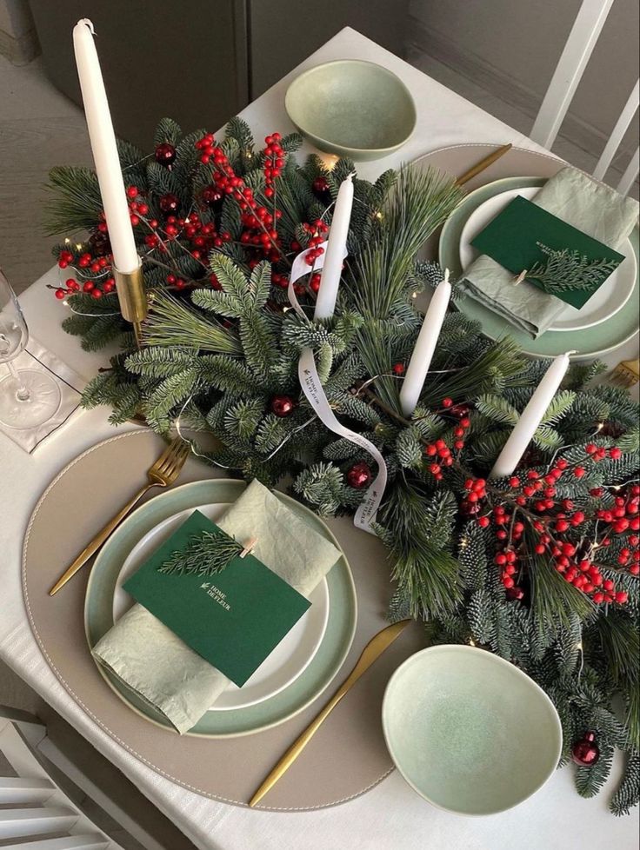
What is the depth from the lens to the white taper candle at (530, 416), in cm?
69.1
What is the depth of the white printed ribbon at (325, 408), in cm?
76.4
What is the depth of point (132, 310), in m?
0.72
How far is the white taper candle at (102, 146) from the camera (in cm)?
57.3
